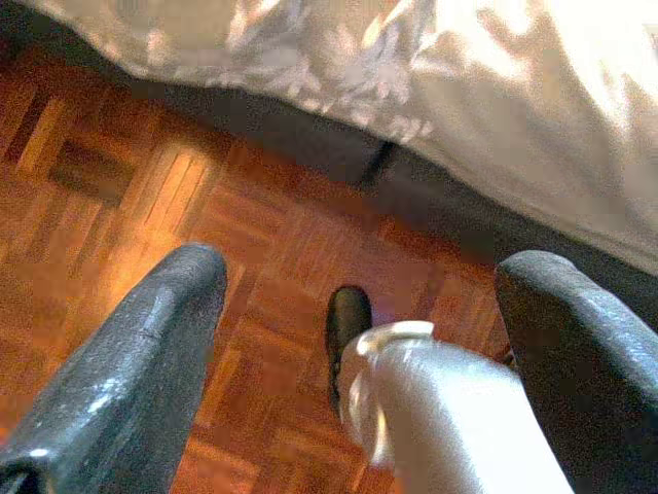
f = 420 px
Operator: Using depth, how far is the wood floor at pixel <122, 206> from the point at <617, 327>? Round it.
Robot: 0.73 m
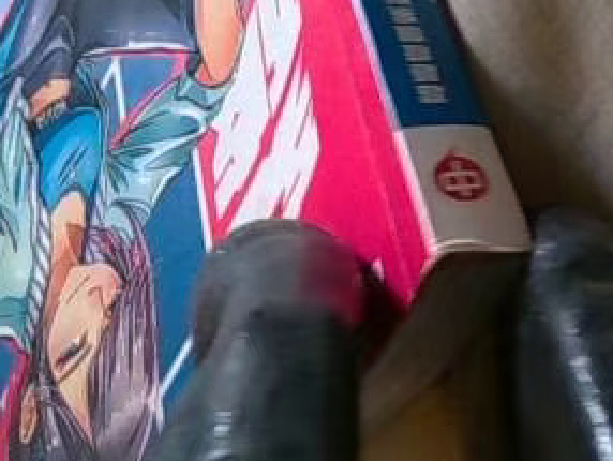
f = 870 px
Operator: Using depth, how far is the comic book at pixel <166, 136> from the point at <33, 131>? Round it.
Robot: 0.07 m
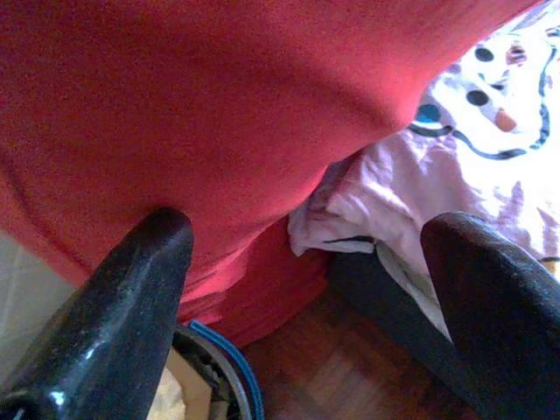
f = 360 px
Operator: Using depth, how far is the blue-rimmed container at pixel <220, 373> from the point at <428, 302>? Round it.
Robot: 0.29 m
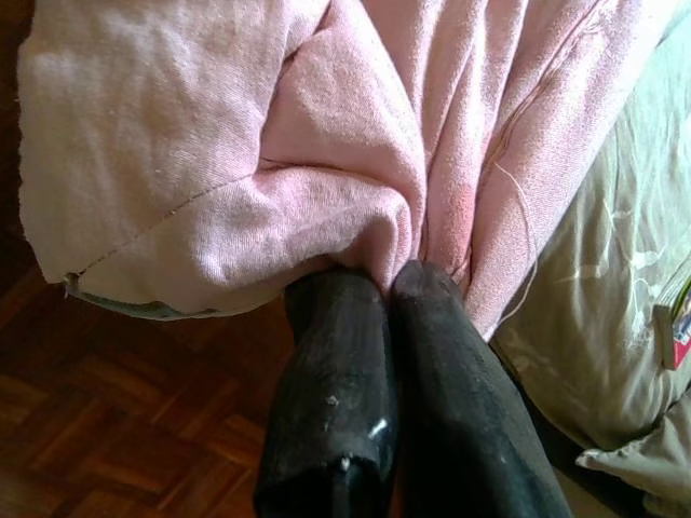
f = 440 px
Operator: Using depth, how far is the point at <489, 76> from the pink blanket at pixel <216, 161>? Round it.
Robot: 0.08 m
